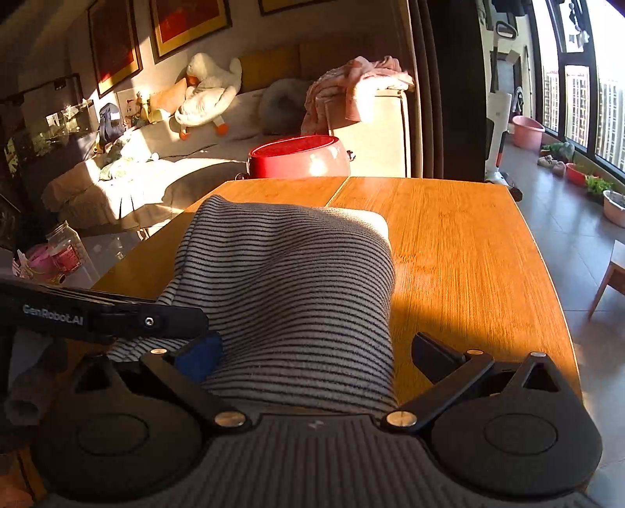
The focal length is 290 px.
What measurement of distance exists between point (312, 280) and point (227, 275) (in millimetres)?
65

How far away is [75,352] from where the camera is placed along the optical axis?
22.2cm

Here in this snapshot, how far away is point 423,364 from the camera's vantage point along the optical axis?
11.8 centimetres

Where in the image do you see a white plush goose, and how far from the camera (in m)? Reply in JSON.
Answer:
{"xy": [211, 93], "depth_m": 1.455}

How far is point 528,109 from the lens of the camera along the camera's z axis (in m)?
2.59

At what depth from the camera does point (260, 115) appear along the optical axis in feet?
4.50

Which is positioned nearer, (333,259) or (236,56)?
(333,259)

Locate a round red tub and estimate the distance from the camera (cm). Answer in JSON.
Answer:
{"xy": [300, 156], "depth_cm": 58.7}

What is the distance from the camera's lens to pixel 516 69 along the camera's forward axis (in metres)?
2.35

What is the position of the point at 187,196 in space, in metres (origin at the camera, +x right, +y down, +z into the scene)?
(-0.545, -0.293, 1.139)

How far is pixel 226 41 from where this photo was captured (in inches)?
55.75

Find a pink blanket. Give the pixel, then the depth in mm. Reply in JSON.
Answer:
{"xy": [351, 86], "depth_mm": 715}

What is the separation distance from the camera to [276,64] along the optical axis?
1.39m

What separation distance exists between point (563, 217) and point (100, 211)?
9.269 feet

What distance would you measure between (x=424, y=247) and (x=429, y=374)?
0.19 metres

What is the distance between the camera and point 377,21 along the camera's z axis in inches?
45.23

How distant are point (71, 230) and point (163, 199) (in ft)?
1.89

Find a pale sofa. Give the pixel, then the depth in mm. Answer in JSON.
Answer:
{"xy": [156, 164], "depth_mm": 1491}

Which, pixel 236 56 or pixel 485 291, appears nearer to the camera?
pixel 485 291

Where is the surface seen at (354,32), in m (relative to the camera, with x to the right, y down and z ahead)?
(0.211, -1.283, 1.219)

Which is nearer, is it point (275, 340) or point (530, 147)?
point (275, 340)
